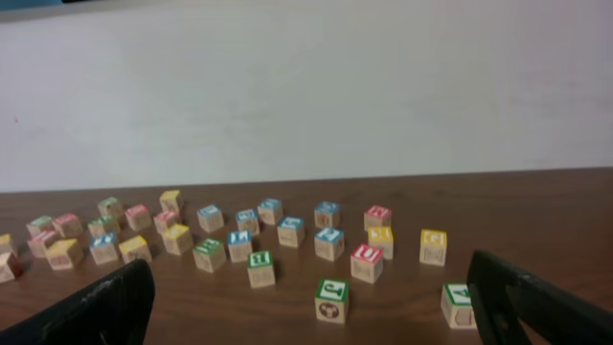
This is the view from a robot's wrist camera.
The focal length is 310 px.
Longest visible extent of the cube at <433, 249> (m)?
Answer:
0.042
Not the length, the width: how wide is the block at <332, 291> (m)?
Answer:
0.033
